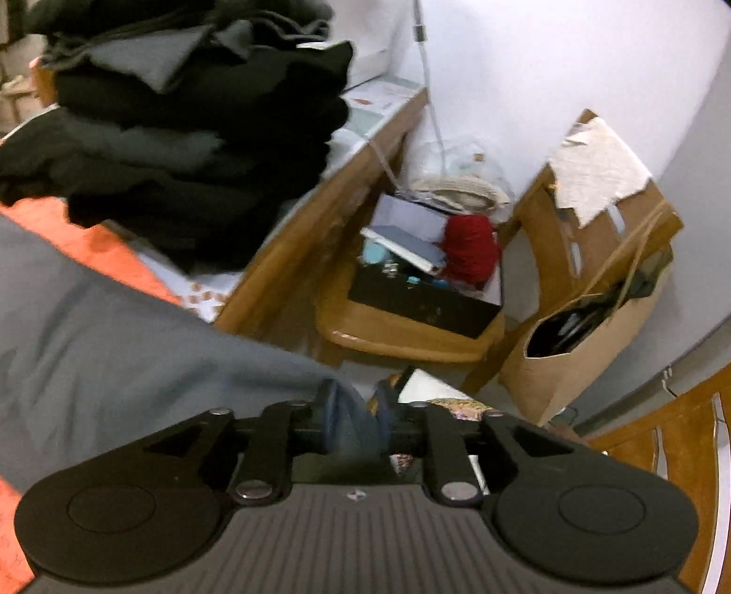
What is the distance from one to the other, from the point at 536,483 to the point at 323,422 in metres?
0.059

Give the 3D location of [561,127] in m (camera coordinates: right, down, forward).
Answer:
(0.493, -0.430, 0.714)

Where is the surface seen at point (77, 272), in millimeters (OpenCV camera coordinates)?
(-224, -21, 206)

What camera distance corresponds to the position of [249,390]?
159 mm

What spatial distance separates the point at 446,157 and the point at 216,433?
0.864 meters

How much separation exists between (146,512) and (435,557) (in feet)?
0.154

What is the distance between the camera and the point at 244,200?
245 millimetres

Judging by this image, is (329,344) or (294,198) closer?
(294,198)

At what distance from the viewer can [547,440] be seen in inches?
2.80

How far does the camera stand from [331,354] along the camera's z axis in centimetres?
75.5

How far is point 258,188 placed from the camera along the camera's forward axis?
0.845 feet

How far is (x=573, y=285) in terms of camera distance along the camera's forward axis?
0.522m

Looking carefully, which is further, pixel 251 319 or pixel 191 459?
pixel 251 319

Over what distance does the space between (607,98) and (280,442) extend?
38.60 inches

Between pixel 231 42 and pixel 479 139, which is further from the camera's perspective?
pixel 479 139

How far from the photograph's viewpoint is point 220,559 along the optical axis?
0.121ft

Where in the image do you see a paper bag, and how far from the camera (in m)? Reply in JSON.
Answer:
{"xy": [589, 331], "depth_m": 0.430}

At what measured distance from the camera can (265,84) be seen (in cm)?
17.6
